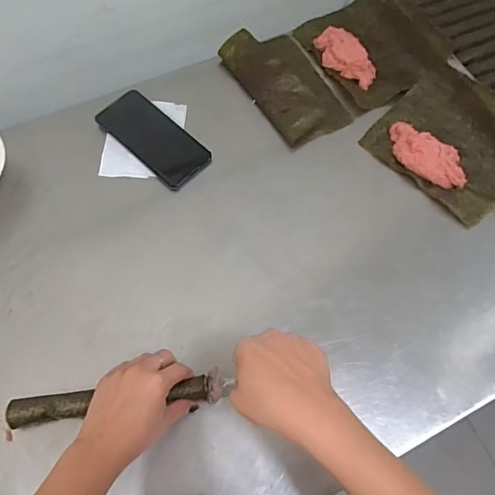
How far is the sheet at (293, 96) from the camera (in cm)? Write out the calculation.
Edge pixels: (240, 29), (325, 134)
True span across the line of sight ≈ 19.7 cm
Span in pixels = √((325 − 240)² + (134 − 29)²) = 135 px
Focal length ≈ 450 px
Depth = focal length × true span ÷ span in pixels = 450 × 19.7 ÷ 135 = 65.7 cm
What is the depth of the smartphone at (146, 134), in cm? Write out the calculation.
Edge pixels: (112, 103), (195, 176)
True span across the line of sight ≈ 15.6 cm
Span in pixels = √((195 − 112)² + (176 − 103)²) = 111 px
Depth = focal length × true span ÷ span in pixels = 450 × 15.6 ÷ 111 = 63.2 cm
